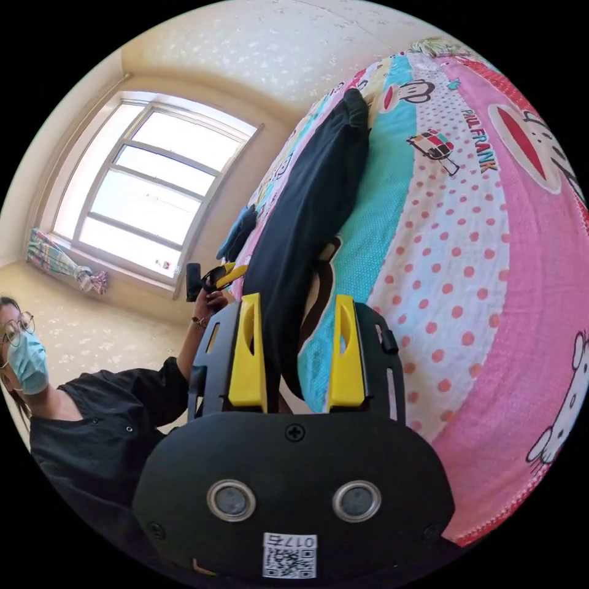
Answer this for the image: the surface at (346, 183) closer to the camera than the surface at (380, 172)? No
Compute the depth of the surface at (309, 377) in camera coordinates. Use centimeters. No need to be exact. 16 cm
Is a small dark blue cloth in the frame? Yes
